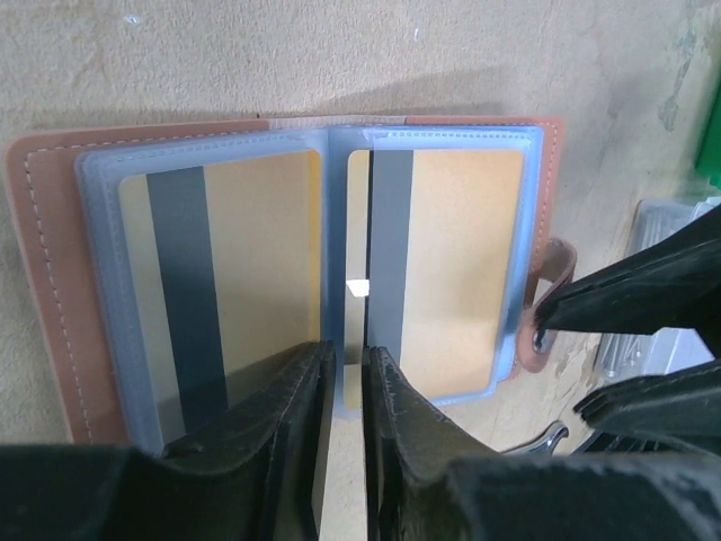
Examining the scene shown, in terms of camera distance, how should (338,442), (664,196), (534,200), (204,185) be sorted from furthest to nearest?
1. (664,196)
2. (338,442)
3. (534,200)
4. (204,185)

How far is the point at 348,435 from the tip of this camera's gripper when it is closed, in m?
0.06

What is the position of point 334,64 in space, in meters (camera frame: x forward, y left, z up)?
(0.135, 0.007, 0.057)

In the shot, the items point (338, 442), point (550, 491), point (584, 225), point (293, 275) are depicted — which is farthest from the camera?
point (584, 225)

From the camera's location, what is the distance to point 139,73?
10.5 centimetres

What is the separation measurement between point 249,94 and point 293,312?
5.8 centimetres

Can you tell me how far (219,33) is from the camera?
113 mm

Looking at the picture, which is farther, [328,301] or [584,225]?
[584,225]

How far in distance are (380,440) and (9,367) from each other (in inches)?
3.34

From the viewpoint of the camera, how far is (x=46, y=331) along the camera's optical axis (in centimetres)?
10.6

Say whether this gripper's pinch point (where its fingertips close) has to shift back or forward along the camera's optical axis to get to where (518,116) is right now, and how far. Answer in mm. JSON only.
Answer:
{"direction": "forward", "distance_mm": 45}

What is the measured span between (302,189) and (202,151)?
0.089 feet

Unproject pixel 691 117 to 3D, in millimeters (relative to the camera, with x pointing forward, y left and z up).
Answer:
(321, -224, 103)

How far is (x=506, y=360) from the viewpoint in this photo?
0.586 feet

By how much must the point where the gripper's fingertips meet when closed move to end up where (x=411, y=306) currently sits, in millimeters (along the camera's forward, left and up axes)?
(3, -20, 14)

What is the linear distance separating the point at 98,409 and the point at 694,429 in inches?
6.47

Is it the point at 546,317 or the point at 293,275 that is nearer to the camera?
the point at 293,275

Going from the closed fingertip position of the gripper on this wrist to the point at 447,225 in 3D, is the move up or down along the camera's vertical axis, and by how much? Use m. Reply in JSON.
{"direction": "up", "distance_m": 0.038}

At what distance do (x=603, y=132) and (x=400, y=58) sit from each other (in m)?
0.15

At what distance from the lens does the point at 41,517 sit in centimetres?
3.0

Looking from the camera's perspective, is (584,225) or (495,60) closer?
(495,60)

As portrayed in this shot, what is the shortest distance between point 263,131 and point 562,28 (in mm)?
146

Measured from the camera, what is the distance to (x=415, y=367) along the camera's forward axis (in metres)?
0.16

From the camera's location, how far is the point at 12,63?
91mm

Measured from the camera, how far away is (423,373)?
0.16 meters

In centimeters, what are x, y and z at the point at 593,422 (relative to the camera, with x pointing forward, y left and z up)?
(13.5, -6.6, -4.3)

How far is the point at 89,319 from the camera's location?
108mm
